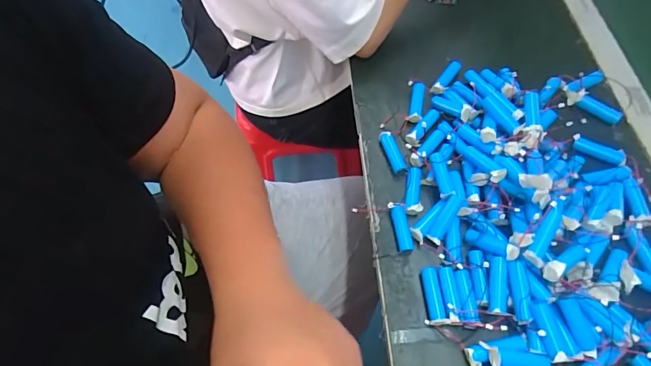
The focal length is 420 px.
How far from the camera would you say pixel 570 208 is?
39.0 cm

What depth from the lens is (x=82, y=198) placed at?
25.2 cm

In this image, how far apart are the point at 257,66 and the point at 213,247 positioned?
452mm

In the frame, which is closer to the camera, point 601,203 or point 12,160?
point 12,160

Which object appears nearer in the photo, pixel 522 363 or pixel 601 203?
pixel 522 363

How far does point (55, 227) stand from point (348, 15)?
360 mm

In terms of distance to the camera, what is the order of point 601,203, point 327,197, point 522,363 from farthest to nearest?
1. point 327,197
2. point 601,203
3. point 522,363

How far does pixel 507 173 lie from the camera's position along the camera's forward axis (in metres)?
0.405

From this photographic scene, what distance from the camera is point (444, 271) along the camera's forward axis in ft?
1.280

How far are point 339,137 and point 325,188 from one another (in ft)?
0.546

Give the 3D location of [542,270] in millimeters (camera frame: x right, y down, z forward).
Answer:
(188, 76, 363)

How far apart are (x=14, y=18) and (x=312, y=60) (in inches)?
18.99

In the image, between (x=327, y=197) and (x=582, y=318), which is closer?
(x=582, y=318)

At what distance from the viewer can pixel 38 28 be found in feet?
0.765

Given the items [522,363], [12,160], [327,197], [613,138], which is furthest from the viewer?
[327,197]

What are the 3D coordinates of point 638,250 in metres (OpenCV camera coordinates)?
(0.279, 0.060, 0.373)

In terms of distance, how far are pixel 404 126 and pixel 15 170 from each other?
0.368 metres

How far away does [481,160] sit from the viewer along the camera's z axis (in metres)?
0.425

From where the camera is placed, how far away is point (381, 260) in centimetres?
41.2

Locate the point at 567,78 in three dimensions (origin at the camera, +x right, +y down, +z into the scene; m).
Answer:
(0.286, -0.123, 0.494)

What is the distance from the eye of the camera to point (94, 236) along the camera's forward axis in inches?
10.16

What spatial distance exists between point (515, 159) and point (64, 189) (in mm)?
383

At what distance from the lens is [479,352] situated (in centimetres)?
35.1
